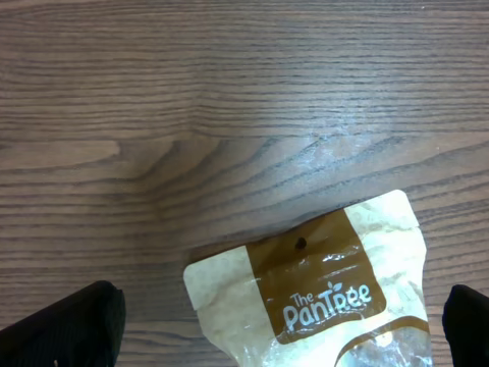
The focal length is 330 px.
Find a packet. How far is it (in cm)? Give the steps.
Pixel: (307, 299)
Edges: (215, 345), (421, 275)
Span in pixels = sqrt((421 - 215)^2 + (345 - 275)^2) = 218 px
Actual span: about 14.0 cm
Distance from the camera = focal length * actual span / span in pixels = 330 * 14.0 / 218 = 21.2 cm
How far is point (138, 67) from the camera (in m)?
0.211
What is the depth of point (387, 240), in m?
0.214
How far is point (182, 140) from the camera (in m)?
0.216
